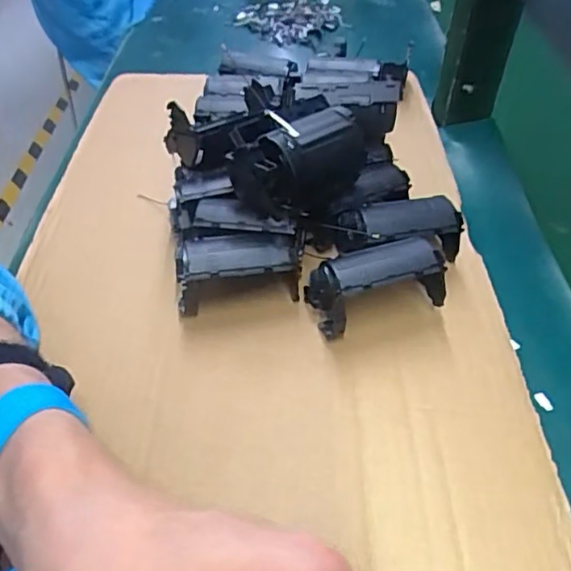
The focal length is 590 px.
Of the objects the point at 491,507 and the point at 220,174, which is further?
the point at 220,174

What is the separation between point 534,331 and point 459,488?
0.125 metres

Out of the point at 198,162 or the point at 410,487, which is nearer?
the point at 410,487

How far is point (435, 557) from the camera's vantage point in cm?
24.6

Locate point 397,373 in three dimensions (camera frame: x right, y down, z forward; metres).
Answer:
(0.060, 0.048, 0.319)

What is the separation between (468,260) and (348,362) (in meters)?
0.116

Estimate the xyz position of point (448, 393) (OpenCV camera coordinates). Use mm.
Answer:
(84, 56, 306)

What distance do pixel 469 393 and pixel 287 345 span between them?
0.101 meters

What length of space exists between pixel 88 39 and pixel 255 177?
3.564 ft

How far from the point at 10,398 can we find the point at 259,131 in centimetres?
19.5

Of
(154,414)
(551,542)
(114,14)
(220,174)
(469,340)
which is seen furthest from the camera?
(114,14)

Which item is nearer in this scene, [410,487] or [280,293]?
[410,487]

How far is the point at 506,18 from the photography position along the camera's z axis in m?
0.434

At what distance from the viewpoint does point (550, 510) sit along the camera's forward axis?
0.260 metres

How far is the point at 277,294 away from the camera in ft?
1.185

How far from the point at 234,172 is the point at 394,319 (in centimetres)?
12.8

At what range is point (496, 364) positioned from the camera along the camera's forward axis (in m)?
0.322

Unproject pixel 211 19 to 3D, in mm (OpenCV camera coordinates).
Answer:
(-90, -325, 723)

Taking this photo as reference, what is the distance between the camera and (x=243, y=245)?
339 mm

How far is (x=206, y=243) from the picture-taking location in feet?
1.110

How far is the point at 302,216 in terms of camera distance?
0.346m

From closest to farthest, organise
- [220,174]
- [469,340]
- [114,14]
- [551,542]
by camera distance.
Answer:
[551,542] → [469,340] → [220,174] → [114,14]

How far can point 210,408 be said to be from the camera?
302mm
